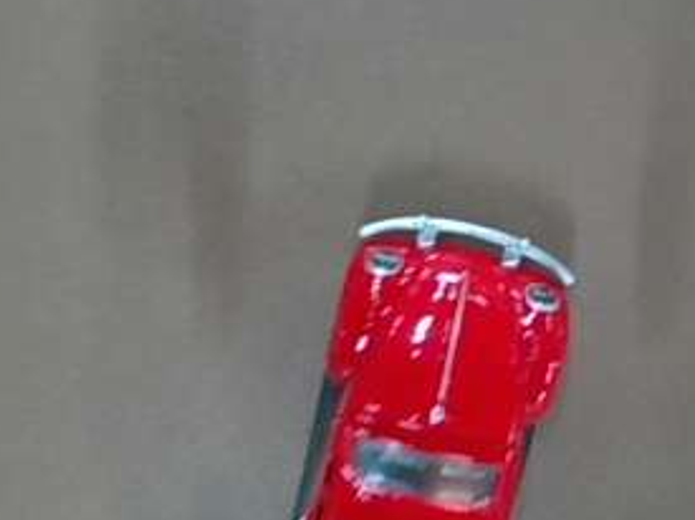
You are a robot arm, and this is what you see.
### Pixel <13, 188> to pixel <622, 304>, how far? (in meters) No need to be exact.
0.13

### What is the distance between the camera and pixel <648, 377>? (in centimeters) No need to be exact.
21

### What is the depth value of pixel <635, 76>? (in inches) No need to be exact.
8

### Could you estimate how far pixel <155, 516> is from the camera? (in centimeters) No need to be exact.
22

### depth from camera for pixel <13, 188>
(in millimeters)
210

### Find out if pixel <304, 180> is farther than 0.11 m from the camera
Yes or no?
Yes.

